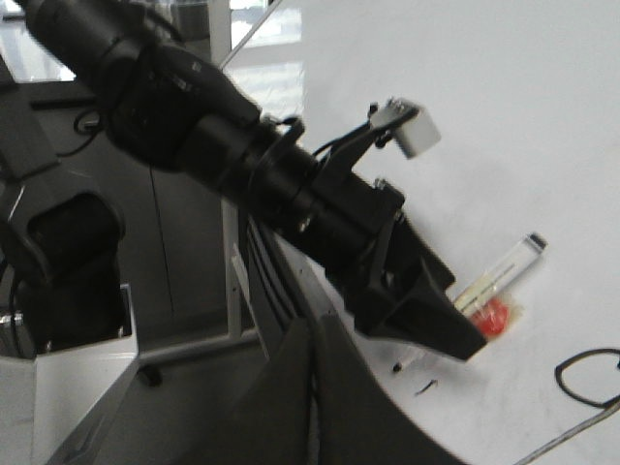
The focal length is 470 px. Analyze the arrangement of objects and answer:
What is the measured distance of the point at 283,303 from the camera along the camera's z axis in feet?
2.27

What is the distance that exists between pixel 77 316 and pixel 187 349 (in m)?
0.96

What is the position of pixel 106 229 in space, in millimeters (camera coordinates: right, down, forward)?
(-202, 6, 464)

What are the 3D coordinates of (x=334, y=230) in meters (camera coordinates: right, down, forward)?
(0.012, 0.004, 0.275)

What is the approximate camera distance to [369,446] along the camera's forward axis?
7.0 centimetres

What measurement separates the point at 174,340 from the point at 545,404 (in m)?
1.27

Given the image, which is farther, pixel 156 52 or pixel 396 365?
pixel 396 365

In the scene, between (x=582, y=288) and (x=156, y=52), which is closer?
(x=156, y=52)

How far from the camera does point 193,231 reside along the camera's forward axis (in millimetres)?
1195

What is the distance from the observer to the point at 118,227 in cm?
47.9

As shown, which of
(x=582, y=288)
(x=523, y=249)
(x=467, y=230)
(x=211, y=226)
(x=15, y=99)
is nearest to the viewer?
(x=582, y=288)

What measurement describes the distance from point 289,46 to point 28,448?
2.099ft

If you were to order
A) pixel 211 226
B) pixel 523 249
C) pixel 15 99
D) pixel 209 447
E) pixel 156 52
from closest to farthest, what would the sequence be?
1. pixel 209 447
2. pixel 156 52
3. pixel 523 249
4. pixel 15 99
5. pixel 211 226

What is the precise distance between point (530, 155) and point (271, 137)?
209mm

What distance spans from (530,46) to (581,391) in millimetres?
278

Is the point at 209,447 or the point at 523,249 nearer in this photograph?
the point at 209,447

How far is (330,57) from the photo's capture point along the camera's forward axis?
613 mm

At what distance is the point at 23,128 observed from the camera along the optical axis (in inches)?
16.34

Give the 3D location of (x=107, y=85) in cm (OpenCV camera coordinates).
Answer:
(-11.6, -7.6, 26.7)

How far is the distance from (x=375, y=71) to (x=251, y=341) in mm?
1080

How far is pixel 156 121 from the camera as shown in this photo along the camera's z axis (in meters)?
0.27

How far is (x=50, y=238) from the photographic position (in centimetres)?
42.5

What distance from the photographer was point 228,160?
0.879 feet
